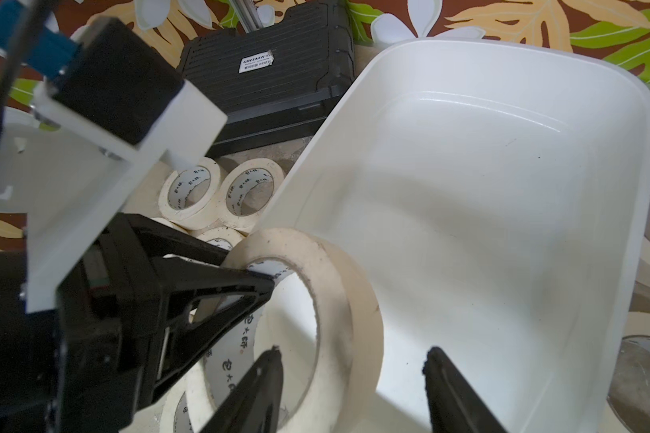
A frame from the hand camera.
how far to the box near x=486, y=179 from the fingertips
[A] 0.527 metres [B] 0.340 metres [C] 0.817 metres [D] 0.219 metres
[B]
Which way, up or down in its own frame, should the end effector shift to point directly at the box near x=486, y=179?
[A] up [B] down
[B]
